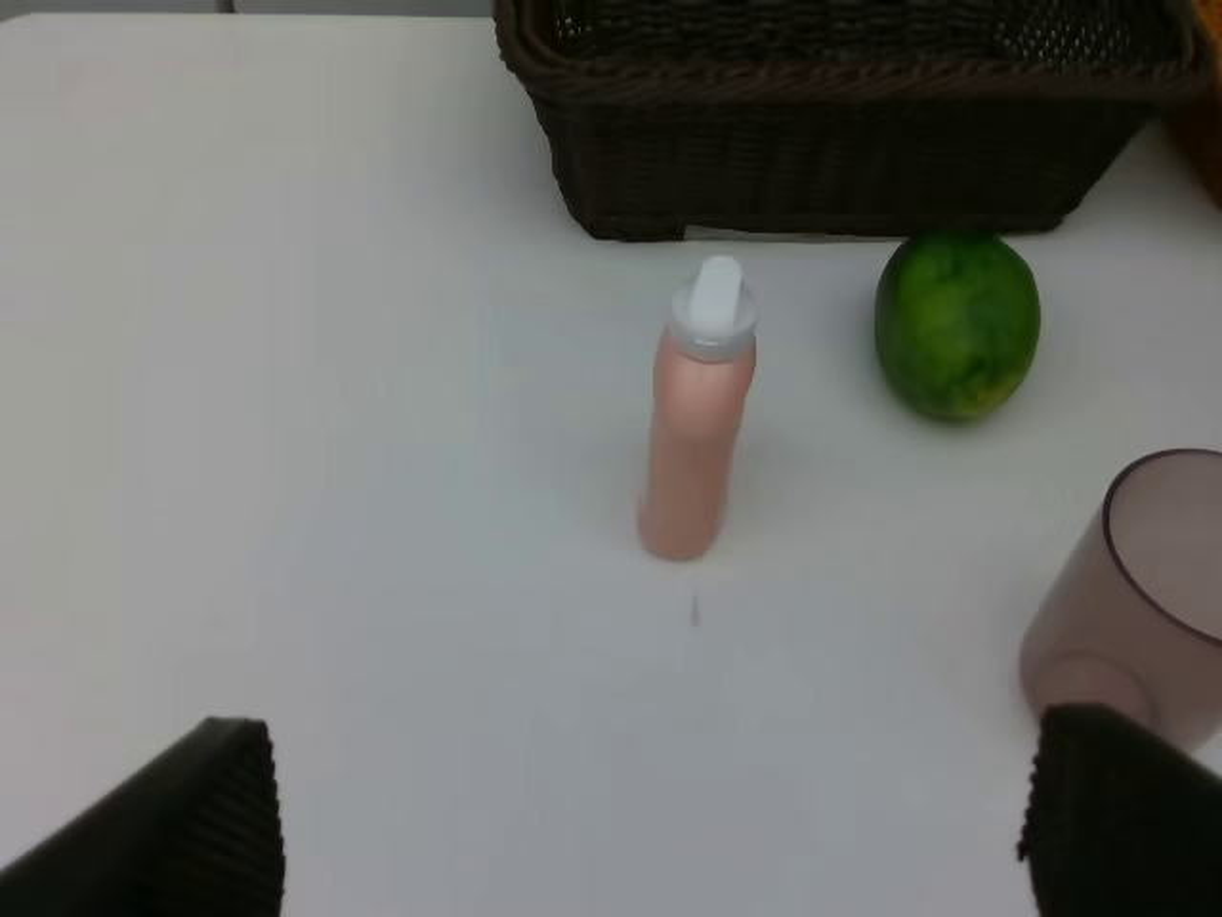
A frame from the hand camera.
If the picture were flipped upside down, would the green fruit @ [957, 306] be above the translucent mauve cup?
no
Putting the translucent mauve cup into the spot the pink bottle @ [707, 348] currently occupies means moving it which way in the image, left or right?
left
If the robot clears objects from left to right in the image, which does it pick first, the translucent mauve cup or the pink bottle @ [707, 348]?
the pink bottle
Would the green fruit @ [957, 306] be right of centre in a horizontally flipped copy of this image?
no
